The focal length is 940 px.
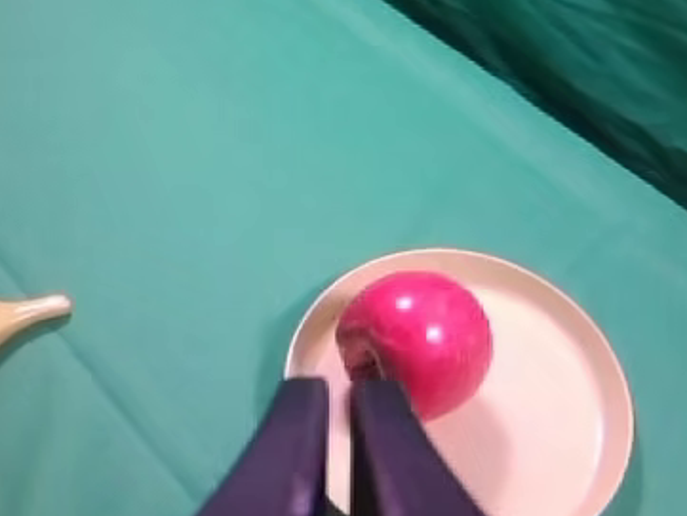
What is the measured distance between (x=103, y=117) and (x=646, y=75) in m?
0.37

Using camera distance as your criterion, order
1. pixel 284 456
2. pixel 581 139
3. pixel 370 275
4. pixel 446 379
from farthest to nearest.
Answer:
pixel 581 139, pixel 370 275, pixel 446 379, pixel 284 456

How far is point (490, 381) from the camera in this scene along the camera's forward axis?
536mm

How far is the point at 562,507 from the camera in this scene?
19.29 inches

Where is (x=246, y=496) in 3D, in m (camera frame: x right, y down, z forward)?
(-0.009, 0.022, 0.090)

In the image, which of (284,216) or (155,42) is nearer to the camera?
(284,216)

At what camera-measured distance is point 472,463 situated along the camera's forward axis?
50.7 cm

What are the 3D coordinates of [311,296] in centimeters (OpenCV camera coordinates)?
(-2.0, 2.3, 56.8)

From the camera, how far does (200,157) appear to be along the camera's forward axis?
629 mm

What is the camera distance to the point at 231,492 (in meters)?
0.09

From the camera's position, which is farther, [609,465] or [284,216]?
[284,216]

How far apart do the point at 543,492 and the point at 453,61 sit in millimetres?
338

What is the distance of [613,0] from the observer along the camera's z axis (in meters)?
0.62

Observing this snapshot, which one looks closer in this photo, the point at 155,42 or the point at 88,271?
the point at 88,271

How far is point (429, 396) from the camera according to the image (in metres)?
0.45

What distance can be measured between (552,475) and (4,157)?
0.40 meters

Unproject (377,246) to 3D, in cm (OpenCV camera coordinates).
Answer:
(2.2, -0.7, 59.3)

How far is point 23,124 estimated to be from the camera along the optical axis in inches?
25.08

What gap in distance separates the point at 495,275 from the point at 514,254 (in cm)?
3.5

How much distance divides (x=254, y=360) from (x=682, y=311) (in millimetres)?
260

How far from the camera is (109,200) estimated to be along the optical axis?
0.60 metres

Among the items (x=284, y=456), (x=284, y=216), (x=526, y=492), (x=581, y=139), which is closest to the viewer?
(x=284, y=456)

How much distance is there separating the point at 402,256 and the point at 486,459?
12.7cm
